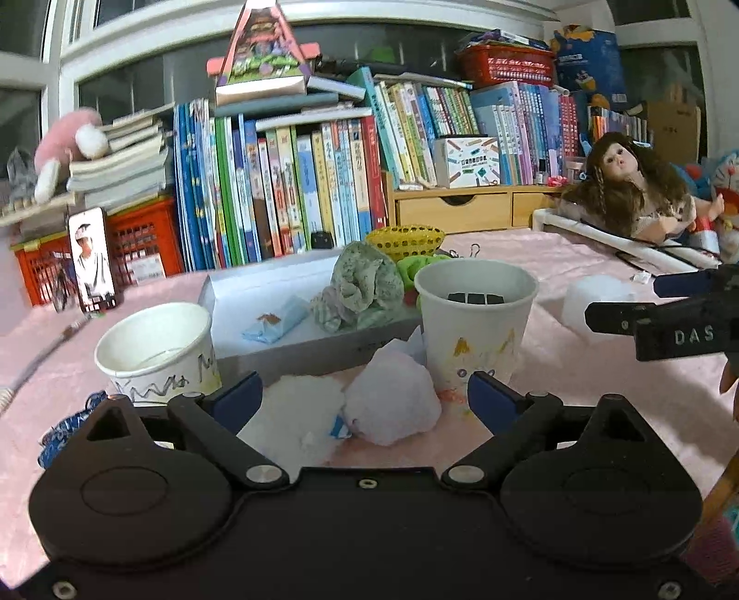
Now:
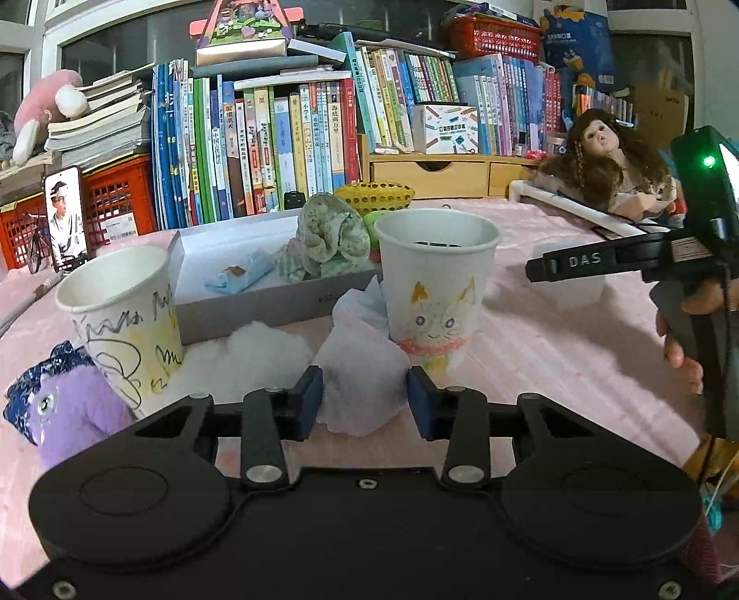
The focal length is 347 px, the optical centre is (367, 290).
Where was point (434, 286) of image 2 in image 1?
[476, 340]
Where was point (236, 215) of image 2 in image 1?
[263, 256]
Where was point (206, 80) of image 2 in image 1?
[227, 119]
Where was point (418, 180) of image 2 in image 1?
[443, 215]
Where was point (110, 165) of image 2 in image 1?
[135, 207]
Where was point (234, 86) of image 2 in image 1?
[256, 126]
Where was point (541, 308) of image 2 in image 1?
[572, 344]
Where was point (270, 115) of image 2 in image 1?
[293, 154]
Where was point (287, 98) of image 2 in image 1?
[310, 137]
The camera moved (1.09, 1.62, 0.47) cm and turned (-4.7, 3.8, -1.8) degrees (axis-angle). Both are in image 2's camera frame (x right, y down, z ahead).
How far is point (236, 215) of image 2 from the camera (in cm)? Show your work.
In image 1: (263, 256)
Lens distortion: too large to triangulate
Depth ≈ 57.0 cm
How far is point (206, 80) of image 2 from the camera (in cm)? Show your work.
In image 1: (227, 119)
Lens distortion: too large to triangulate
Depth ≈ 44.2 cm
